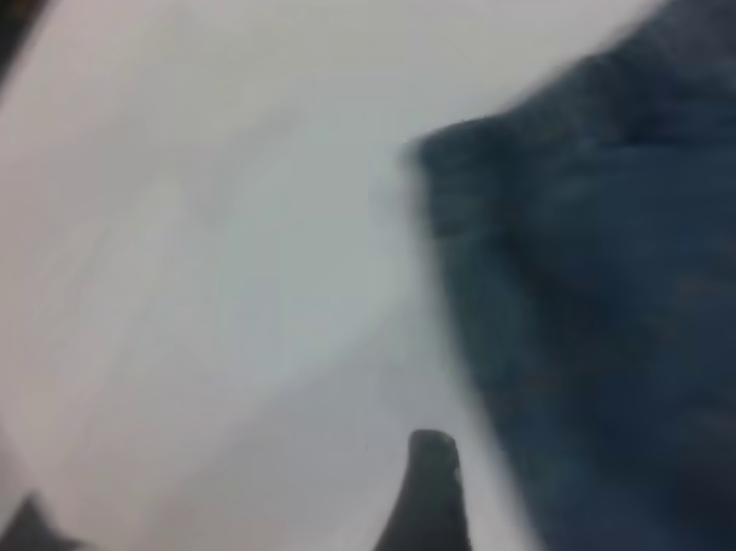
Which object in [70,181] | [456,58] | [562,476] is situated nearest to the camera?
[562,476]

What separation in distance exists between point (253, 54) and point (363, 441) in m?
0.274

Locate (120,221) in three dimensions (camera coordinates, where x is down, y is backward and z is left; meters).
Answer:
(-0.039, -0.533, 0.179)

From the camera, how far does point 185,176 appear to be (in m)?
0.500

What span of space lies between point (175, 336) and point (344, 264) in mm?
136

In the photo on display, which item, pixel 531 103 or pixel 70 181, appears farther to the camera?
pixel 70 181

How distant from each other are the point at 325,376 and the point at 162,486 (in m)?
0.134

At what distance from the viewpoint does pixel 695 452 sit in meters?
0.264

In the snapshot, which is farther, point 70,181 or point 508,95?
point 70,181

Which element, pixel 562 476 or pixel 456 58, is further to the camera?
pixel 456 58

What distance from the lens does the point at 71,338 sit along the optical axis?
0.532 m

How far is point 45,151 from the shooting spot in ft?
2.065

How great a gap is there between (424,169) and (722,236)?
0.147m

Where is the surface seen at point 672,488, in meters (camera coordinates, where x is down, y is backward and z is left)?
(0.077, -0.266, -0.109)

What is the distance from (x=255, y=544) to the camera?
379 millimetres

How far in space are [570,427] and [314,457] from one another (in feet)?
0.444

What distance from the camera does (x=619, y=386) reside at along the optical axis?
0.942 feet

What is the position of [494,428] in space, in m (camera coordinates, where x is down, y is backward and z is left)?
(0.066, -0.315, -0.054)

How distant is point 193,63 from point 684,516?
429 mm

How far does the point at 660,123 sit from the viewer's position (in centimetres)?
30.5

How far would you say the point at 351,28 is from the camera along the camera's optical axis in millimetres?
437

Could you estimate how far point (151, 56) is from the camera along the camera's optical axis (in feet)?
1.859

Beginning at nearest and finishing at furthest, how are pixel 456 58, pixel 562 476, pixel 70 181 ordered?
pixel 562 476 < pixel 456 58 < pixel 70 181
